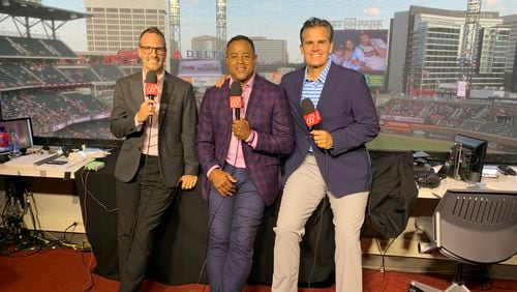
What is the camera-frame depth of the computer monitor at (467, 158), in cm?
249.2
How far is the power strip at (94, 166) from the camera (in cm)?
261.3
